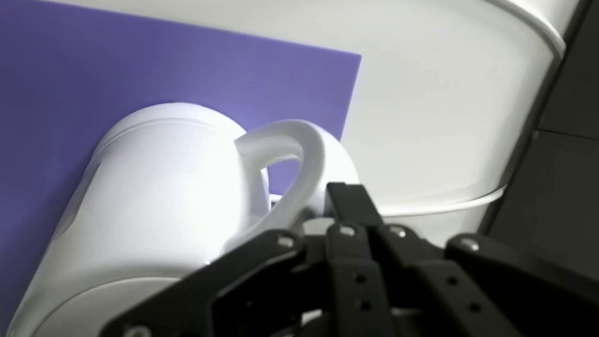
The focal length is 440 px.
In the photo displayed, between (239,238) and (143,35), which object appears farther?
(143,35)

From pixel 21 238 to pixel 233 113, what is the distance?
0.642 ft

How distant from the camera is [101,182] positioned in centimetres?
22.9

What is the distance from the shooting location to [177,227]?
182 millimetres

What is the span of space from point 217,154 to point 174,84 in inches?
3.17

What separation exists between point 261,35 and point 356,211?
7.77 inches

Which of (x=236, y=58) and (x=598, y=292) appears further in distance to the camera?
(x=236, y=58)

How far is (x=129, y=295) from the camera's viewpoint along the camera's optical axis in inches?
6.44

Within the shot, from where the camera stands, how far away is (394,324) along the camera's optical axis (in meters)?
0.091

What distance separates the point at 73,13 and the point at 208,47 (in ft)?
0.292

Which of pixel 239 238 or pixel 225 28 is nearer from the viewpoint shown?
pixel 239 238

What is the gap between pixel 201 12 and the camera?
0.292 meters

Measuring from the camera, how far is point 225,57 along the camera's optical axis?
30.6cm

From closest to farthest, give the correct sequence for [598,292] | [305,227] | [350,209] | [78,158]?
[598,292] < [350,209] < [305,227] < [78,158]

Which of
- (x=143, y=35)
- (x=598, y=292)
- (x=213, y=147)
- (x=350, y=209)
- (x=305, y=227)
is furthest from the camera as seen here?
(x=143, y=35)

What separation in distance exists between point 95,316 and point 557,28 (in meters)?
0.362

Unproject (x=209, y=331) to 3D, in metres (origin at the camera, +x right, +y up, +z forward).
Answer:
(-0.018, -0.033, 0.089)

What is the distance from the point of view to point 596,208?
41.2 cm

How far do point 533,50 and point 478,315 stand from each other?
0.317 metres

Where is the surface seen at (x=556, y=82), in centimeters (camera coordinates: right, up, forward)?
(19.6, 6.6, 35.4)

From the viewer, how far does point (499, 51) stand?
0.342 m

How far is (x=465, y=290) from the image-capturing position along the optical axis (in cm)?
9.7

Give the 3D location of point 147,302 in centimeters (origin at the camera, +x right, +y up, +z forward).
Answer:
(-3.3, -2.9, 9.3)
